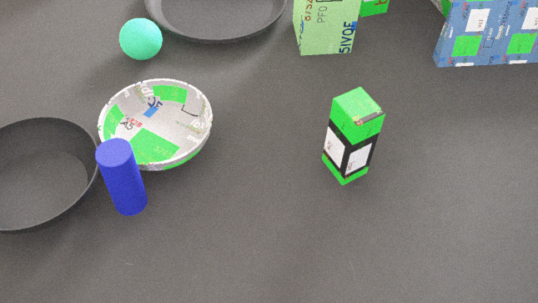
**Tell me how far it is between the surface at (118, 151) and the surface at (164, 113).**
Approx. 4.1 inches.

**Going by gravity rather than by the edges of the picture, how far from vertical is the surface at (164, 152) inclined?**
Approx. 90°.

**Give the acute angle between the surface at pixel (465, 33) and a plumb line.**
Approx. 12°.

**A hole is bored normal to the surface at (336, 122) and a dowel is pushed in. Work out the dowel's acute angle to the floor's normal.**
Approx. 90°.

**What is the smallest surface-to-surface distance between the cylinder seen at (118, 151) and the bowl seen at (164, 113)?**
Approx. 0.2 inches.

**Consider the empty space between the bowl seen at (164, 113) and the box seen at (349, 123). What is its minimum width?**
Approx. 3.7 inches.

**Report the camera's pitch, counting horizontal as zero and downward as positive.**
Approx. 54°.

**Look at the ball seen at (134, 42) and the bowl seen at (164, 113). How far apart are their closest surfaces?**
Approx. 1.8 inches.

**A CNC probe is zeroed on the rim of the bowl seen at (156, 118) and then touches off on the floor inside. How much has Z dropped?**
Approx. 0.8 inches.

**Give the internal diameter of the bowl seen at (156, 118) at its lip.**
Approx. 3.4 inches.

